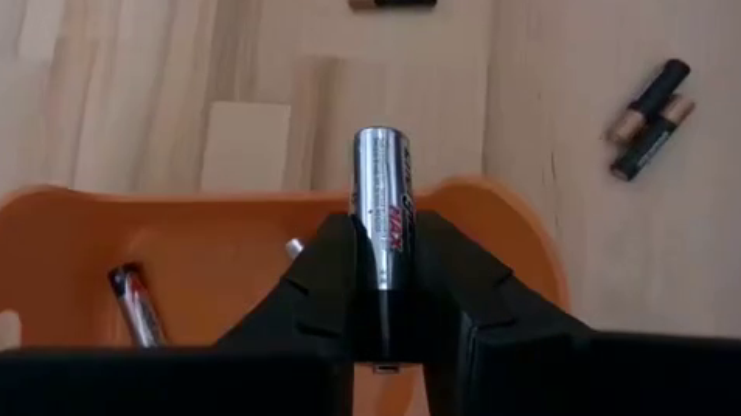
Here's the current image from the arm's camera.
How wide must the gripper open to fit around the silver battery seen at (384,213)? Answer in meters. 0.013 meters
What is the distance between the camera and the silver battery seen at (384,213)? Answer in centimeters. 10.2 centimeters
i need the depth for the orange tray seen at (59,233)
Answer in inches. 8.2 inches
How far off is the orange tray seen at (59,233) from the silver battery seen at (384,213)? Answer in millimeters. 162 millimeters
